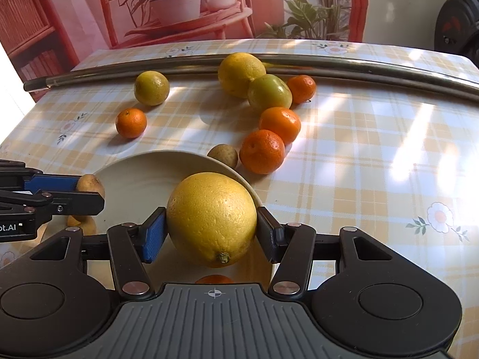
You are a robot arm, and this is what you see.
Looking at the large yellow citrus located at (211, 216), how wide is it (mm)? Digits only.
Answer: 44
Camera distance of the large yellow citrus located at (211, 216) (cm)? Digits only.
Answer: 11.4
